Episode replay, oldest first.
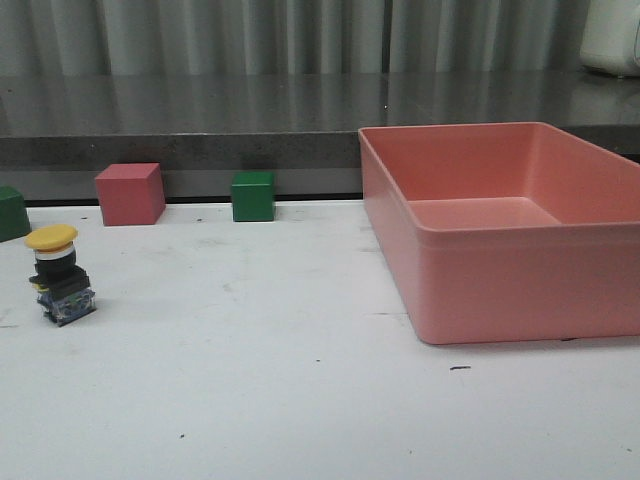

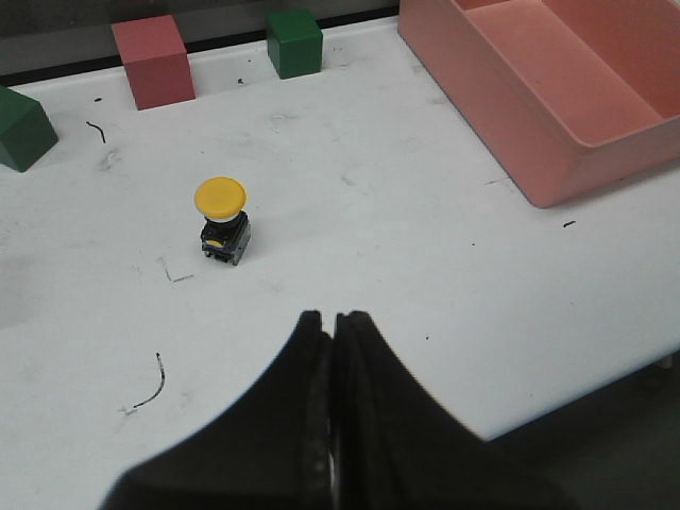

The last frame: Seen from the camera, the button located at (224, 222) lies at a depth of 403 millimetres.
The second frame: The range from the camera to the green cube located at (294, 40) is 543 millimetres.
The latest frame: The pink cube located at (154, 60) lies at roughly 493 millimetres from the camera.
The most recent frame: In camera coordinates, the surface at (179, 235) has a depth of 459 millimetres.
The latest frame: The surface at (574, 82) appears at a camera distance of 616 millimetres.
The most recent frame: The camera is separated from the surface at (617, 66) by 632 millimetres.
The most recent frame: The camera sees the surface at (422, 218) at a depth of 492 millimetres.
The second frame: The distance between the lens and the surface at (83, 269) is 433 millimetres.
